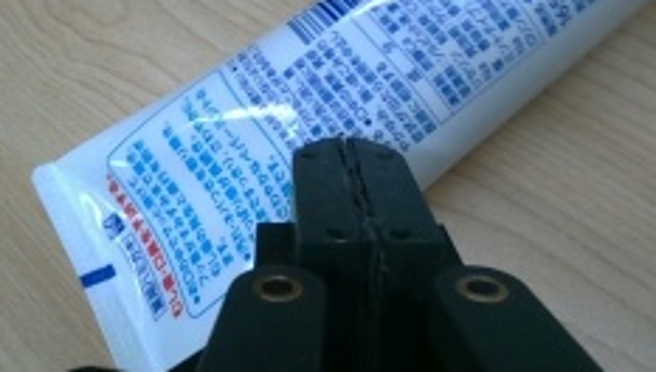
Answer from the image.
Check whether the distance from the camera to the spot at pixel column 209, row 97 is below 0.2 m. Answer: Yes.
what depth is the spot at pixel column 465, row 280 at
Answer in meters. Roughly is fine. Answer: ~0.07 m.
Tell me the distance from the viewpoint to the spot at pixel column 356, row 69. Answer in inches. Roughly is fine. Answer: ~5 in.
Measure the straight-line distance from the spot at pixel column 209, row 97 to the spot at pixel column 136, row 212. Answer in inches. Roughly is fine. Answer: ~1 in.
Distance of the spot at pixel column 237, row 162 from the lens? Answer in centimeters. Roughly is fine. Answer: ~11 cm.
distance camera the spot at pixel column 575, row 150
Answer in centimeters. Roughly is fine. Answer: ~13 cm.
